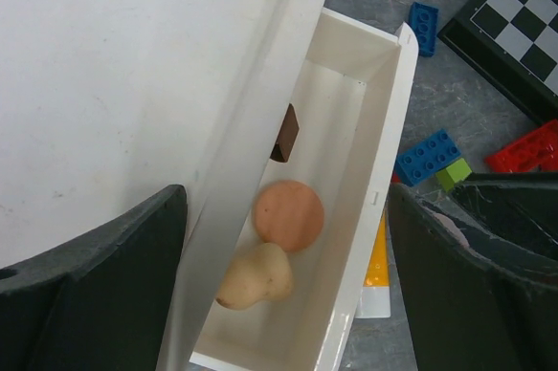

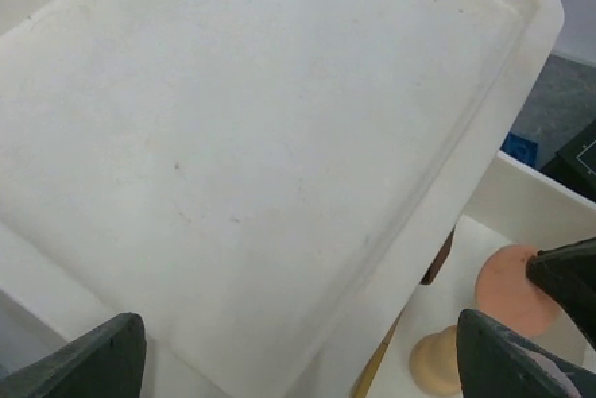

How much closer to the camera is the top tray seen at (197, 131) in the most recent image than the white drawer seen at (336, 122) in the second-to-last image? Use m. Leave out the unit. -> 0.132
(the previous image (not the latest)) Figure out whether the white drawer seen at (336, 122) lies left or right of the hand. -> right
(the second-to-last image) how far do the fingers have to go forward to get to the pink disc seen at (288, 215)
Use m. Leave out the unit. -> 0.076
